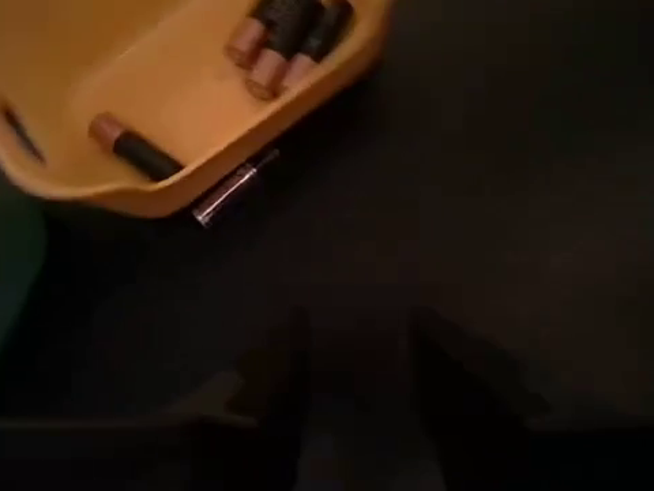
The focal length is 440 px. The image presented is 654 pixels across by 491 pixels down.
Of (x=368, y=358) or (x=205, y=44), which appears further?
(x=205, y=44)

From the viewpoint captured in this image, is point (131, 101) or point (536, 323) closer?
point (536, 323)

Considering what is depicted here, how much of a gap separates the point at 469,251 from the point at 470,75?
7.8 cm

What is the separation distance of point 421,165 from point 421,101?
0.030 m

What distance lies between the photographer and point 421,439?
161 mm

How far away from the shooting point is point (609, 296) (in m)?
0.167

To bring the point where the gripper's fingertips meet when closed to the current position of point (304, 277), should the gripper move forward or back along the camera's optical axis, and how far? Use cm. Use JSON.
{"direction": "forward", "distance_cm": 6.9}

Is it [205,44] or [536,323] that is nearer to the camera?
[536,323]

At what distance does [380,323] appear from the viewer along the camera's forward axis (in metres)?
0.172

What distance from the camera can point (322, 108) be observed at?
0.641ft

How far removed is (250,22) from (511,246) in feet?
0.475

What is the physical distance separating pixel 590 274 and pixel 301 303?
11.1 cm

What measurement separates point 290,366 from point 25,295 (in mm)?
152

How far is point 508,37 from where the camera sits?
0.639ft

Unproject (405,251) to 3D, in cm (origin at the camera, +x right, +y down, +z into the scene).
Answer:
(3.1, 0.3, 17.7)

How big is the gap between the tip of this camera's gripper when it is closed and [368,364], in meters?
0.065

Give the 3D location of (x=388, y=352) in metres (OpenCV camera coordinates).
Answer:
(0.024, 0.041, 0.169)

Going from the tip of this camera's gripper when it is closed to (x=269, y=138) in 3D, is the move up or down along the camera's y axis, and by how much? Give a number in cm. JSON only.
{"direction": "up", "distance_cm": 6.1}

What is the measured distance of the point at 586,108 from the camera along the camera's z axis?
18.4 cm

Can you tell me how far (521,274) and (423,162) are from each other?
0.059 meters

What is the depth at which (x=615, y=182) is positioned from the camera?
176 millimetres

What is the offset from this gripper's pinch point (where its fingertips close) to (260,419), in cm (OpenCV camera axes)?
(-1.5, 0.2, -5.3)

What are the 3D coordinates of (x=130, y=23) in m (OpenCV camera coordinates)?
(-0.090, -0.101, 0.198)

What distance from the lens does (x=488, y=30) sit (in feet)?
0.644

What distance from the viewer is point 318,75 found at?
0.509 feet
